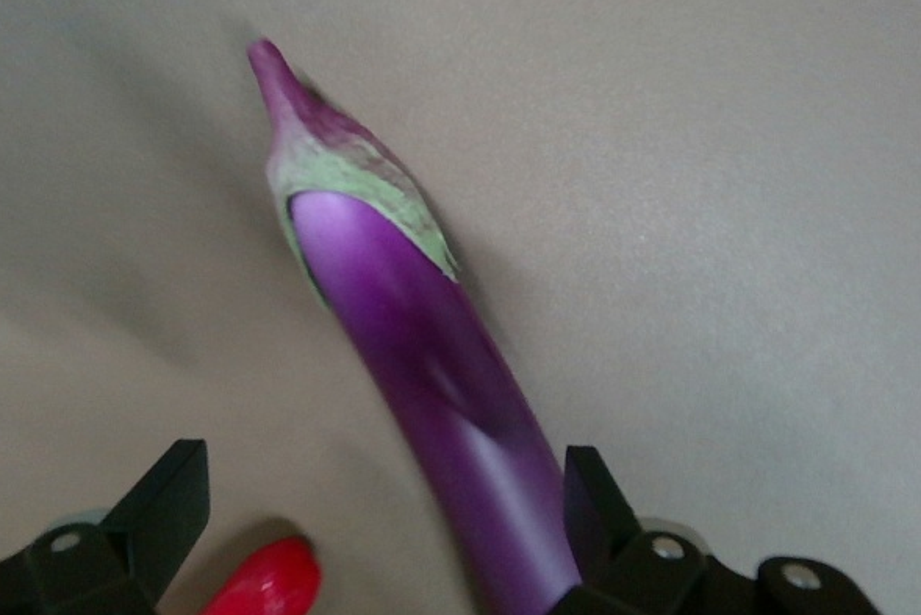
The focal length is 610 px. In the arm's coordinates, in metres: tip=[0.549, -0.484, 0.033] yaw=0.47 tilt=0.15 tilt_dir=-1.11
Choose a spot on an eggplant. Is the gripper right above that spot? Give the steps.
Eggplant: pixel (438, 368)
Spot straight below the gripper: (393, 421)
Error right in the image ~ 0.014 m
Error up in the image ~ 0.024 m
Image right, in the arm's axes = (cos(yaw), sin(yaw)) = (cos(0.47), sin(0.47)) = (0.892, 0.453)
Image up, in the arm's axes = (-sin(yaw), cos(yaw)) = (-0.453, 0.892)
Move = error right * image right + error up * image up = 0.014 * (0.892, 0.453) + 0.024 * (-0.453, 0.892) = (0.002, 0.028) m
Goal = tip + move = (0.549, -0.484) + (0.002, 0.028) = (0.551, -0.456) m
Distance to move = sqrt(0.002**2 + 0.028**2) = 0.028 m
Lined up (within 0.02 m)? 0.028 >= 0.02, so no
